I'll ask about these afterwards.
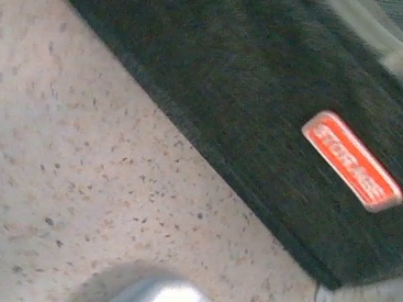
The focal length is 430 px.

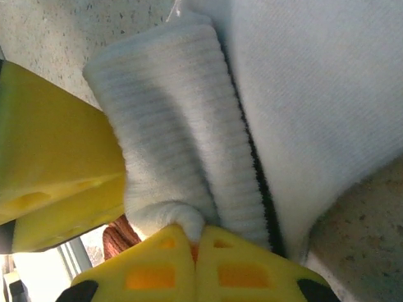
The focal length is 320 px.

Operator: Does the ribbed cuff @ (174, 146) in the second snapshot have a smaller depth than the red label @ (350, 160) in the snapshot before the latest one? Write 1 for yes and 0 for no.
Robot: 1
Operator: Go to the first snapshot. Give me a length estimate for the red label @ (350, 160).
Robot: 4.9 centimetres
